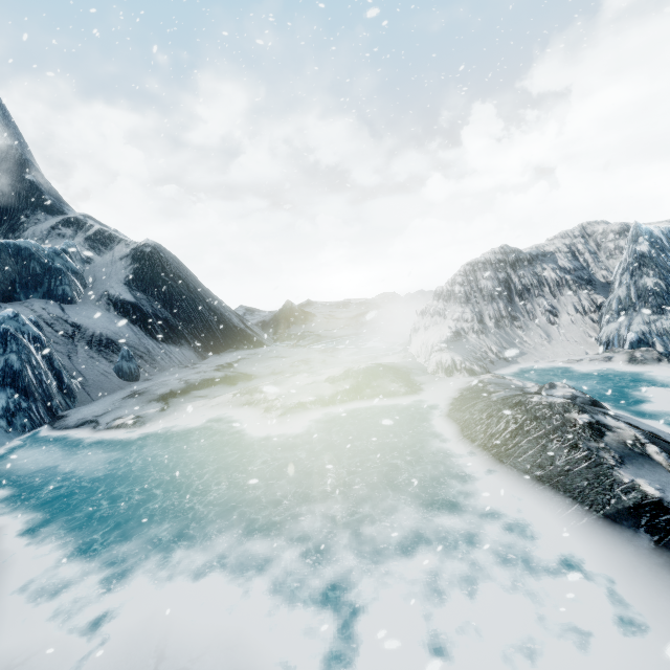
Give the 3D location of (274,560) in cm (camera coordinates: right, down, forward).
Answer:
(-97, 363, 539)

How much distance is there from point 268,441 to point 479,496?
19.4ft

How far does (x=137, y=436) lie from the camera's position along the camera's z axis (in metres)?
11.7

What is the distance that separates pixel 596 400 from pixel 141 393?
17.6 m

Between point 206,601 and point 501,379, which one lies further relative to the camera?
point 501,379

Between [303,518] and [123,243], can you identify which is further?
[123,243]

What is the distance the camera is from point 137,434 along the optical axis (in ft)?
38.7

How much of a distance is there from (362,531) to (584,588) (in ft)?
10.1

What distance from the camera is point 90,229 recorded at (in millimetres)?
30969

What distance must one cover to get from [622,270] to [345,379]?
1375 centimetres

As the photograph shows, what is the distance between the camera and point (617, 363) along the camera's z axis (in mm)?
12055

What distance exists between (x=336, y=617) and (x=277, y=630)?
0.74 metres

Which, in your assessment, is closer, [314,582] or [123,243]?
[314,582]

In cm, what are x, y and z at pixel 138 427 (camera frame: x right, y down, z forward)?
(-718, 339, 1225)

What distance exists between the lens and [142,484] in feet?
28.2

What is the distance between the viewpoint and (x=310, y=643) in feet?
13.1

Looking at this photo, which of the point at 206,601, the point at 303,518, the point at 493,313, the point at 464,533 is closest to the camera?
the point at 206,601

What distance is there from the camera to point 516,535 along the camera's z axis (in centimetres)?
518

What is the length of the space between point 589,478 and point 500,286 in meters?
13.0

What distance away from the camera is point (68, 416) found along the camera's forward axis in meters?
14.7

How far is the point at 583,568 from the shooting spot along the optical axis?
440cm

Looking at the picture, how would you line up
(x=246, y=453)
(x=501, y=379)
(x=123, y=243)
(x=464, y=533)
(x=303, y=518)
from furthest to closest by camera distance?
1. (x=123, y=243)
2. (x=501, y=379)
3. (x=246, y=453)
4. (x=303, y=518)
5. (x=464, y=533)

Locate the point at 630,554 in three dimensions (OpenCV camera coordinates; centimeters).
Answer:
(384, 285, 435)
